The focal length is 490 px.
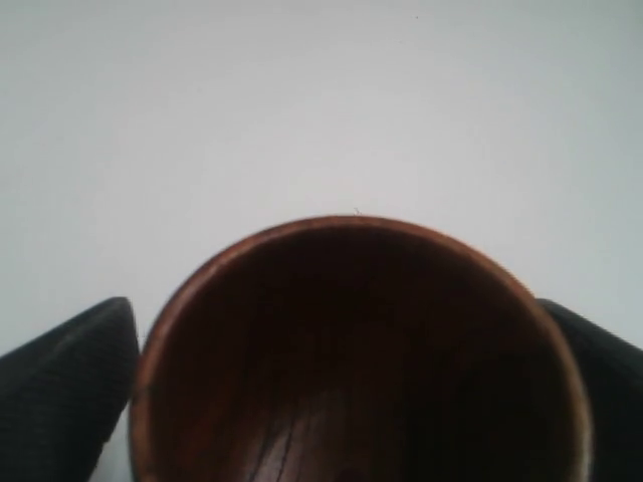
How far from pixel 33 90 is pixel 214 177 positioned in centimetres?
13.6

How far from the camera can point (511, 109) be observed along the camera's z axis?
0.276 meters

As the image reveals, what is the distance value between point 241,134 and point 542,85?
7.11 inches

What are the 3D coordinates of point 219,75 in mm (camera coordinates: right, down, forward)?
(-61, -88, 299)

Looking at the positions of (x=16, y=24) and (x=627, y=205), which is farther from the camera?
(x=16, y=24)

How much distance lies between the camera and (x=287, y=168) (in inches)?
9.20

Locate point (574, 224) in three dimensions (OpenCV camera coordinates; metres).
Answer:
(0.107, 0.001, 0.210)

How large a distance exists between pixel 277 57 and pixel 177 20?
94mm

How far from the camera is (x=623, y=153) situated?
24.8 centimetres

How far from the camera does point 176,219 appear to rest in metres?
0.206

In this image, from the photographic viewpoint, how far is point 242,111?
269 mm

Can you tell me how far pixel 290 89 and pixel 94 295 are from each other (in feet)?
0.540

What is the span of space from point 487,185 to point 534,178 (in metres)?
0.024

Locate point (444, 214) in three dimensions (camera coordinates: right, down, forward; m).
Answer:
(0.053, -0.003, 0.213)

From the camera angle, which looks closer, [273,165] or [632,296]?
[632,296]

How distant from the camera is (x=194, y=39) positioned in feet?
1.100

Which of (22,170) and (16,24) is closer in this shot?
(22,170)

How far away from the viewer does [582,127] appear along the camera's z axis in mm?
264

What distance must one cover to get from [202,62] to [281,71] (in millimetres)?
51

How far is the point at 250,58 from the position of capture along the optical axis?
0.315m

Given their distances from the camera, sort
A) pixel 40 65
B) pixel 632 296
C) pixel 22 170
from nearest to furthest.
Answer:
pixel 632 296, pixel 22 170, pixel 40 65

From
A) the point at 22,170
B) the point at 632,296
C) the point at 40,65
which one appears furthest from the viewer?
the point at 40,65

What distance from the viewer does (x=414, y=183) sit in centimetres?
22.8
